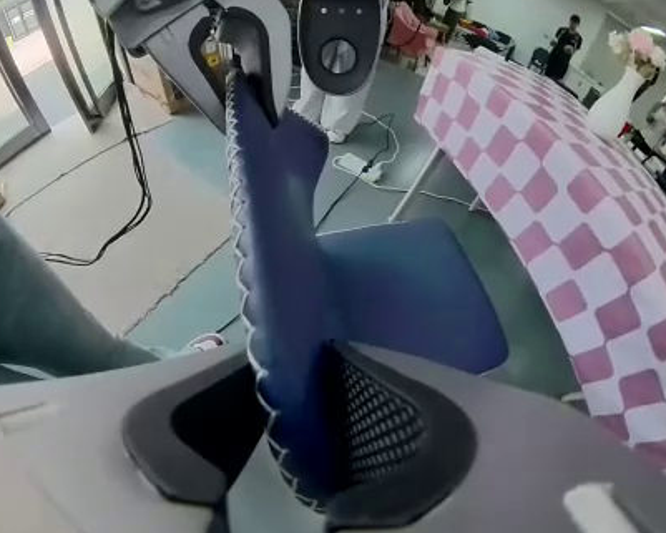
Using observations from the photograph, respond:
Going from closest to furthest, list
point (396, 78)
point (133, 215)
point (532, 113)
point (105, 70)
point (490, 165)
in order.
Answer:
point (532, 113) → point (490, 165) → point (133, 215) → point (105, 70) → point (396, 78)

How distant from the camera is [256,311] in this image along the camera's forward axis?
94 mm

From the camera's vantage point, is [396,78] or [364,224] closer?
[364,224]

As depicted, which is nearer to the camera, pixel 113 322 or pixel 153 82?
pixel 113 322

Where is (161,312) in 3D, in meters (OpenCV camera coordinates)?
(-0.618, 0.191, 0.805)

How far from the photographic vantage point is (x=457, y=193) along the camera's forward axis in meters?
1.345

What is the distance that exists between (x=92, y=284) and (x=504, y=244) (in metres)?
1.959

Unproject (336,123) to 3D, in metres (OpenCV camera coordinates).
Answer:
(0.032, -0.840, 1.328)

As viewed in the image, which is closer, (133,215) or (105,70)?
(133,215)

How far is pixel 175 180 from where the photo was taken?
3.520ft

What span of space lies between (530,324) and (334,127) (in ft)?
4.835

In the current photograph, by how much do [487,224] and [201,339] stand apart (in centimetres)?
145.2

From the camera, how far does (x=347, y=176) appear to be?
1264 millimetres

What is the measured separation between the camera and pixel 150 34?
8.9 centimetres

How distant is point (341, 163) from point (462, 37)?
21.235ft

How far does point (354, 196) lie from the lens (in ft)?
3.953

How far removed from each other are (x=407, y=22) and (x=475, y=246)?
337.1 cm

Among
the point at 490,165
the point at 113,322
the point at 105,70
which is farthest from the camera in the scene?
the point at 105,70

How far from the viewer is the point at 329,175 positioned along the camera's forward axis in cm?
124.4

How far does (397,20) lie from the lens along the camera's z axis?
2341 mm

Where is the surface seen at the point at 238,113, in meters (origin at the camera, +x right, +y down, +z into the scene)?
(-0.057, -0.092, 0.127)

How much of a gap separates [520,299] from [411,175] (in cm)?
87.4

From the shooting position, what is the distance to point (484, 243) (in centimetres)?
121.1
